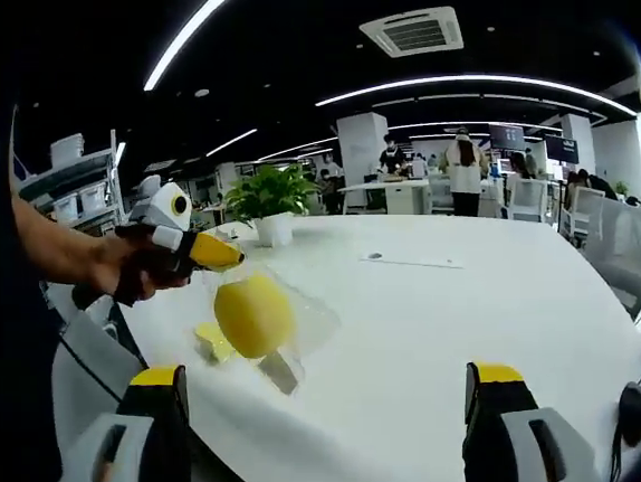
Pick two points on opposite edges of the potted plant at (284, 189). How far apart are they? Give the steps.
True size ≈ 27.3 cm
Endpoints: (254, 222), (302, 172)
Apparent size = √((302 − 254)² + (222 − 172)²) = 69 px
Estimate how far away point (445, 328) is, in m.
0.331
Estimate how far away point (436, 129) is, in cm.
536.9
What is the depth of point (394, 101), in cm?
420.0
